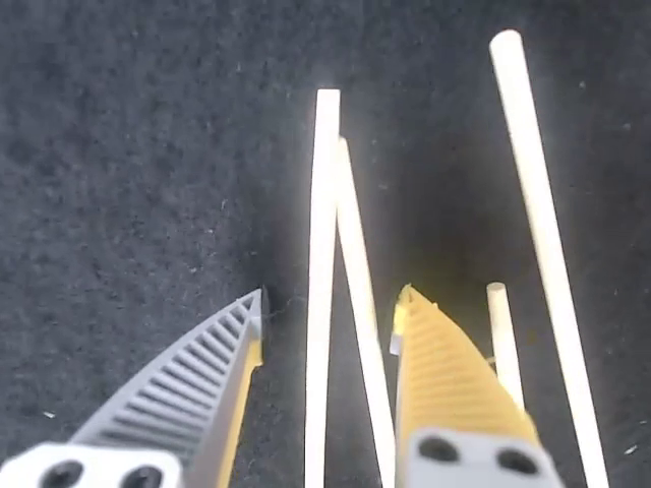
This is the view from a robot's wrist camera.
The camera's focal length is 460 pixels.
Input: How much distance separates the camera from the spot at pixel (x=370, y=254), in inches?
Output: 4.4 inches
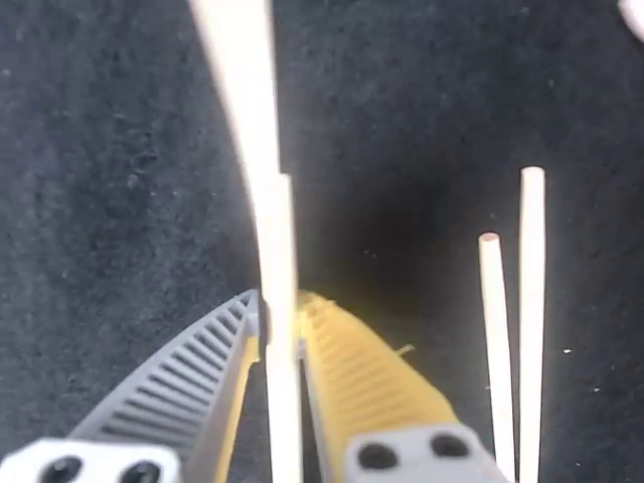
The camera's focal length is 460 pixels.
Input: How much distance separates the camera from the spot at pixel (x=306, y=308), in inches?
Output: 4.4 inches
